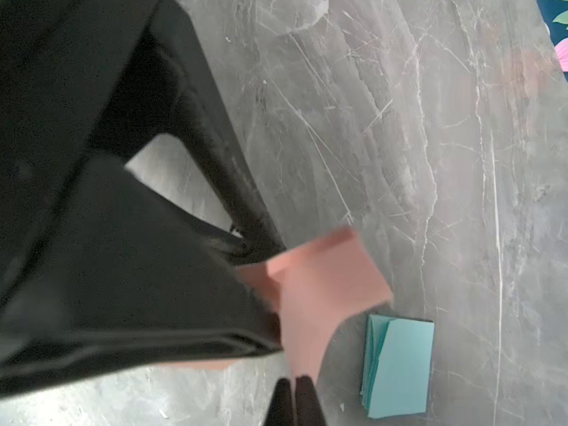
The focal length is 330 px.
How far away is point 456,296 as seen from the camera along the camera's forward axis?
333 millimetres

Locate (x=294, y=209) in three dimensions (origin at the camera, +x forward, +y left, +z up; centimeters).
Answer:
(26.8, -0.9, 0.3)

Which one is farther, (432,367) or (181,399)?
(432,367)

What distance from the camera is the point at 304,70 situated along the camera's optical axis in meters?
0.28

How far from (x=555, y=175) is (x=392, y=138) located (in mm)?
262

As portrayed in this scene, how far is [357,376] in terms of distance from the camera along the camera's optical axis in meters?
0.28

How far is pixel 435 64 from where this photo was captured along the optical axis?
1.118ft

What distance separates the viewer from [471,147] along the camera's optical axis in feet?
1.17

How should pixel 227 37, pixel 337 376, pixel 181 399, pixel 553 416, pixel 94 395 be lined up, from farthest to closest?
1. pixel 553 416
2. pixel 337 376
3. pixel 227 37
4. pixel 181 399
5. pixel 94 395

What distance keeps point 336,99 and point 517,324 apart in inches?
12.21

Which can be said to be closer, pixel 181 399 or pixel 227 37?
pixel 181 399

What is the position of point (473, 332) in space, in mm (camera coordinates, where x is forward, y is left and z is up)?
(341, -196, -116)

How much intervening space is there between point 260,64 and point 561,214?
16.31 inches

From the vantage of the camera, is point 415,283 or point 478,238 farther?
point 478,238

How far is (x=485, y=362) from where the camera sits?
34.5 centimetres

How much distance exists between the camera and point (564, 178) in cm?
42.3

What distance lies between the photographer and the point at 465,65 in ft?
1.18

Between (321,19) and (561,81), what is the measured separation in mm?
364

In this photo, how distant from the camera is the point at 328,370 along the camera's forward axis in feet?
0.89

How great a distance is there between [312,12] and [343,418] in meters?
0.33

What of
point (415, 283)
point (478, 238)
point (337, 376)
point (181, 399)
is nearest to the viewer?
point (181, 399)

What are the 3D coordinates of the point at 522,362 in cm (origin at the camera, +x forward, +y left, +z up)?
(36.8, -26.7, -15.7)

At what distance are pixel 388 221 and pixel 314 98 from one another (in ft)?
0.41
